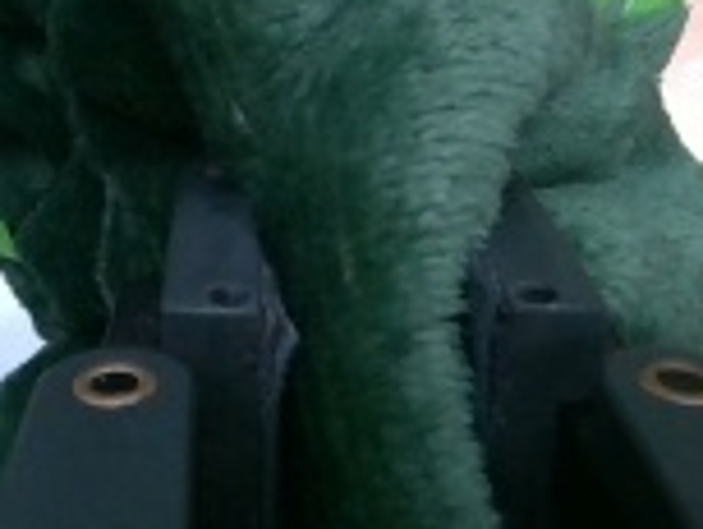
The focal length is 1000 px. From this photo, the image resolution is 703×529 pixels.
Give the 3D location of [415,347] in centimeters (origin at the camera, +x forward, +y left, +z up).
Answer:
(7.7, -0.5, -0.6)

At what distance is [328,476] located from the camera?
0.080m

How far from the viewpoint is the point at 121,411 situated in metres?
0.068

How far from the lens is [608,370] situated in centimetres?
7.7

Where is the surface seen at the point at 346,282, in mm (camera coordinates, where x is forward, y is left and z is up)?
(80, 1, -1)

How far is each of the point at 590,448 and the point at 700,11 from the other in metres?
0.306

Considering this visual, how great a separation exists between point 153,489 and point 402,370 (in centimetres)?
2.3

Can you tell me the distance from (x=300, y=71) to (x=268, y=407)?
2.8cm

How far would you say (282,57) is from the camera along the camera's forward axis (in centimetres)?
8.5

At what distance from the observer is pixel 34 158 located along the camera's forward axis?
0.145 meters

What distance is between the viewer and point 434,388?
76 millimetres

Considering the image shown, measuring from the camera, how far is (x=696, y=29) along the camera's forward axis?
34.4cm

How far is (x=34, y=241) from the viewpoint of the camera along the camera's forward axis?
0.139 m

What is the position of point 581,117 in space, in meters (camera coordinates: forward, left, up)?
(0.104, -0.023, 0.015)

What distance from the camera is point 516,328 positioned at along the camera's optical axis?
76 mm

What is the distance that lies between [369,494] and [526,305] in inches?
0.72
